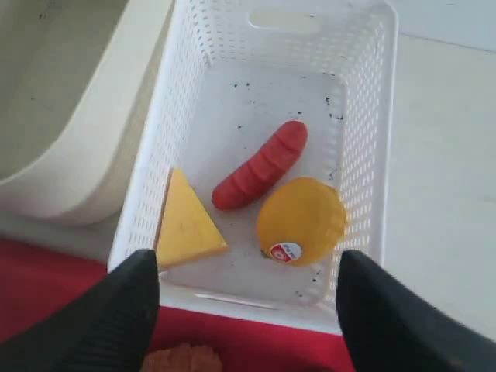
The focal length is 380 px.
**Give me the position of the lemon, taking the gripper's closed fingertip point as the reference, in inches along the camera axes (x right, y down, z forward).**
(1.4, -0.1, 4.9)

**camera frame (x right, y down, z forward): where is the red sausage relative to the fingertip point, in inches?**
(0.1, -1.1, 6.4)

